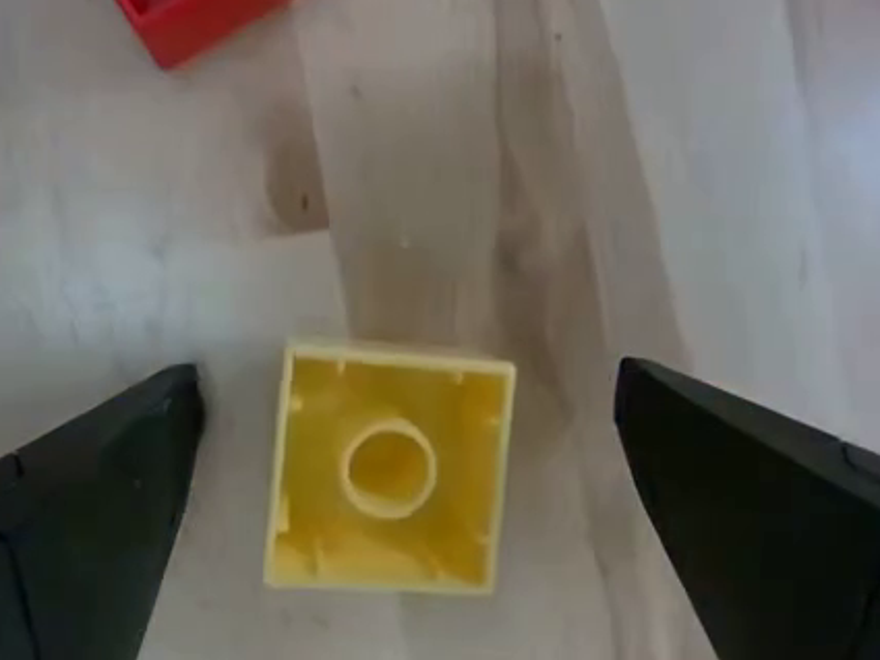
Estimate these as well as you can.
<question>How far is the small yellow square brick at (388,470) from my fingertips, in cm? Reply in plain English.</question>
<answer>Measured from the fingertips, the small yellow square brick at (388,470) is 1.6cm away.</answer>
